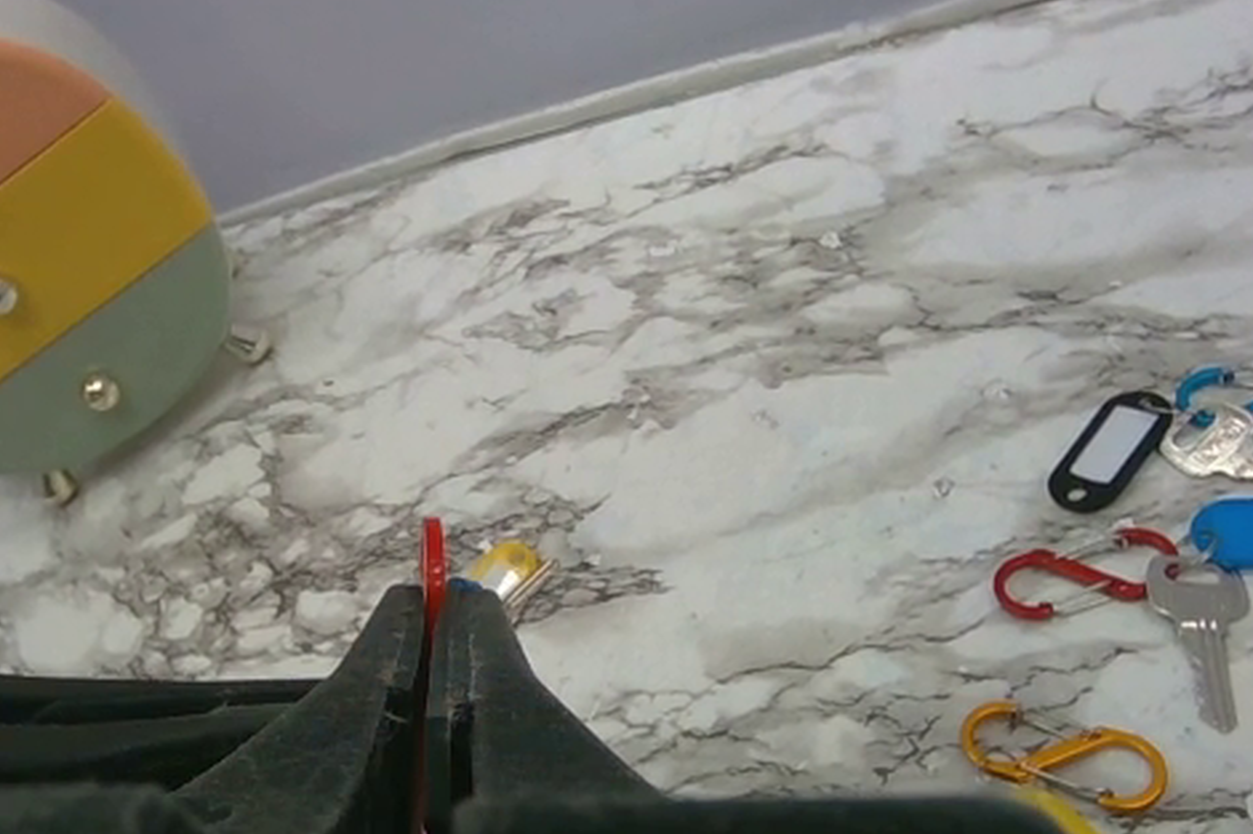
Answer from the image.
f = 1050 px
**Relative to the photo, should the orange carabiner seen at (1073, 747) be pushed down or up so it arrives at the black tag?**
Up

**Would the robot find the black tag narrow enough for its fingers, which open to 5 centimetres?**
Yes

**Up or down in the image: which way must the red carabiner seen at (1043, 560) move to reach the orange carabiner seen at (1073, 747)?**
Down

